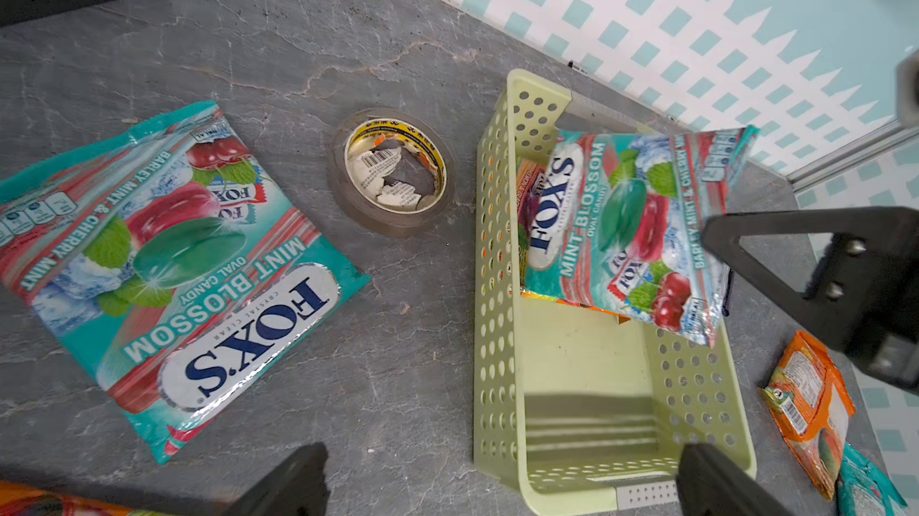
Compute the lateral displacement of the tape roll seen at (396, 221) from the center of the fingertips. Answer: 7.7 centimeters to the left
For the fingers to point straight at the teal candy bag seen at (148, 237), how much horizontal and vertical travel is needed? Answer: 19.5 centimeters to the left, 0.6 centimeters up
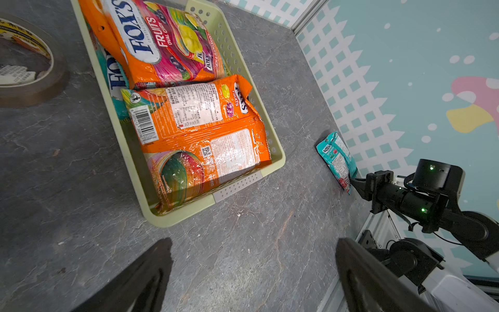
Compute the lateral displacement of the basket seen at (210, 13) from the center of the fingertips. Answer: 7.5 centimeters to the left
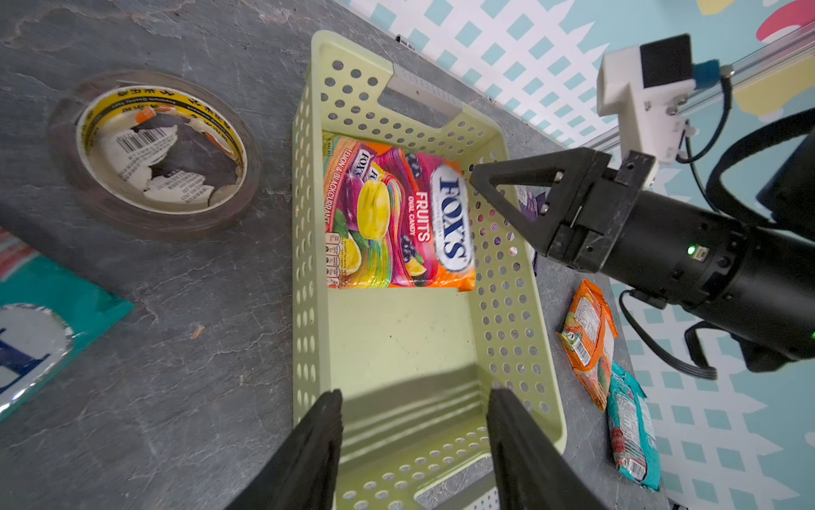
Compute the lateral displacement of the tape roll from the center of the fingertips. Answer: 17.4 centimeters to the left
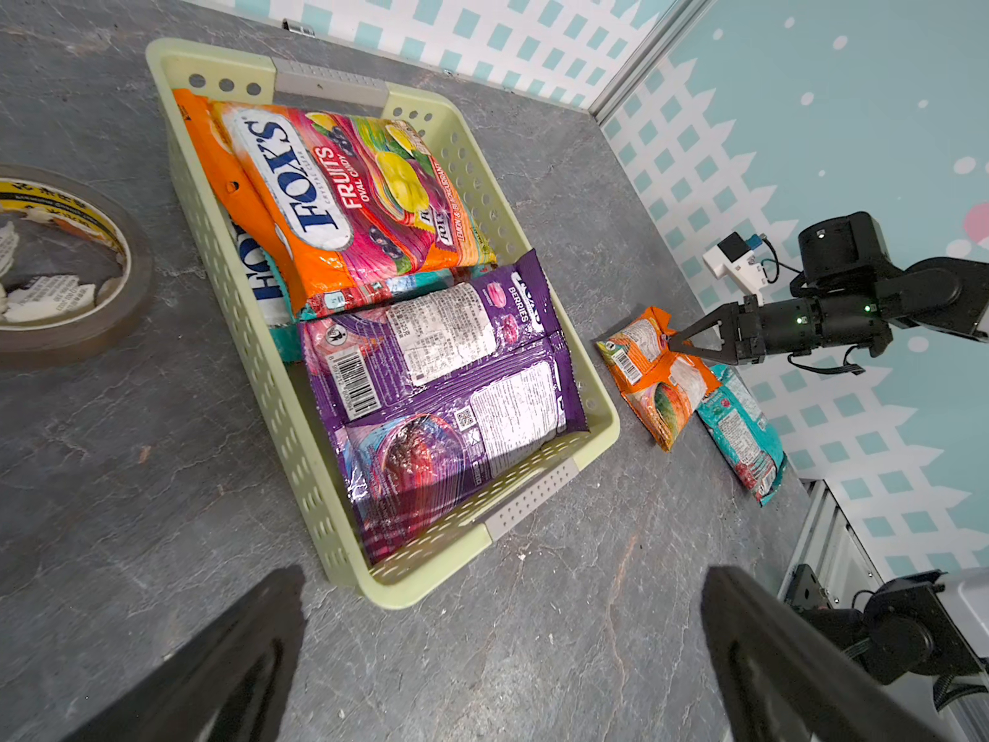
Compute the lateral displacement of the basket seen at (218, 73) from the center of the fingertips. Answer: 16.1 centimeters to the left
